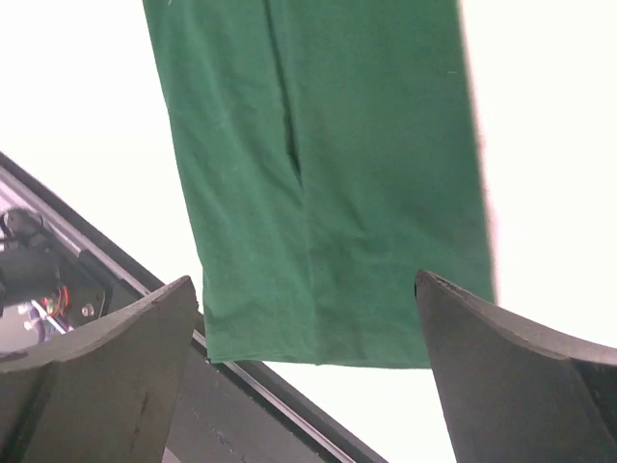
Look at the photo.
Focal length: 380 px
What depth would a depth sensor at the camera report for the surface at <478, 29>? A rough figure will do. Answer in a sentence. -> The camera depth at the surface at <478, 29> is 22 cm.
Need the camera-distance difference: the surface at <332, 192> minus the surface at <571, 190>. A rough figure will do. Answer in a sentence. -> The additional distance from the camera to the surface at <332, 192>, beyond the surface at <571, 190>, is 6 cm.
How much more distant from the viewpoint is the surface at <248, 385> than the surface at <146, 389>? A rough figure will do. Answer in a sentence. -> The range offset of the surface at <248, 385> beyond the surface at <146, 389> is 24 cm.
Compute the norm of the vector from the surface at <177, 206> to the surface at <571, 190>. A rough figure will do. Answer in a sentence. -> The estimated distance from the surface at <571, 190> to the surface at <177, 206> is 30 cm.
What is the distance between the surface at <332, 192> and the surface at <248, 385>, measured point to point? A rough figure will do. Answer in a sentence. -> The direct distance between the surface at <332, 192> and the surface at <248, 385> works out to 19 cm.
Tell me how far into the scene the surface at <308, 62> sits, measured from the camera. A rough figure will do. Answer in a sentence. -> In this image, the depth of the surface at <308, 62> is roughly 27 cm.
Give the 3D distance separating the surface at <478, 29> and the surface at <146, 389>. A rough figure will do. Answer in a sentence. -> The surface at <146, 389> lies at a distance from the surface at <478, 29> of about 24 cm.
